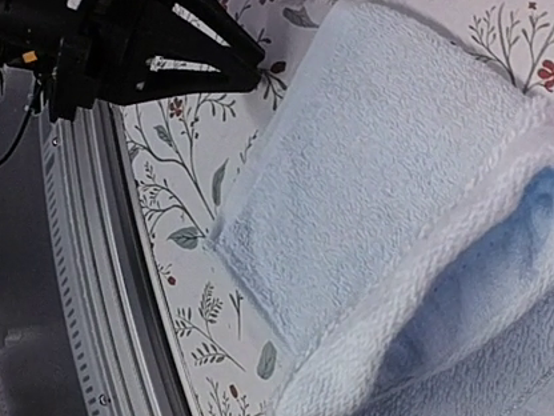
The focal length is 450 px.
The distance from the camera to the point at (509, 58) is 16.6 centimetres.
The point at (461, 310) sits 13.5 centimetres from the camera.
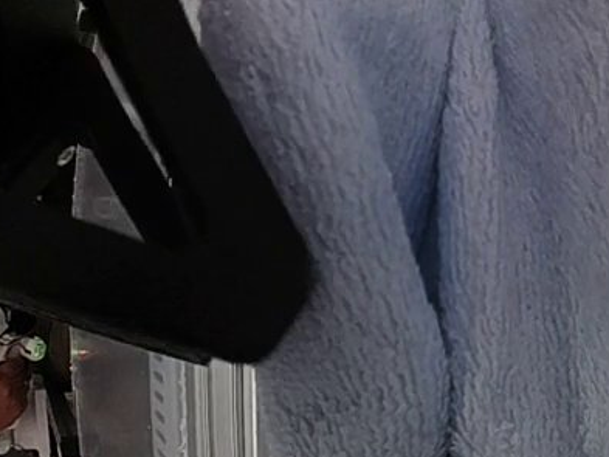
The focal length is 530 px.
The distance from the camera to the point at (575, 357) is 7.4 centimetres.
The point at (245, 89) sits 6.9 centimetres from the camera.
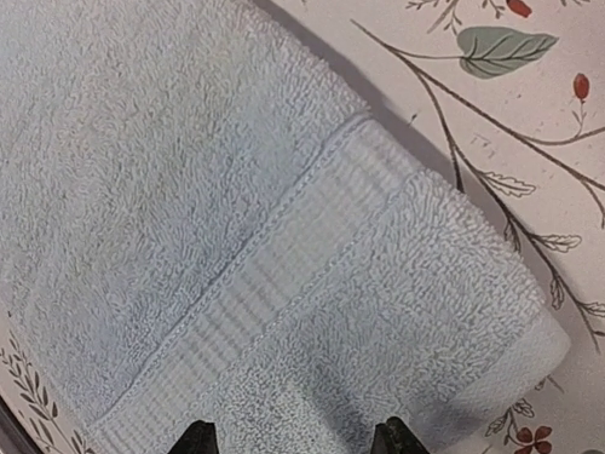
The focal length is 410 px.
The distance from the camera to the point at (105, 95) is 13.9 centimetres.
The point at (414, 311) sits 10.4 centimetres from the camera.
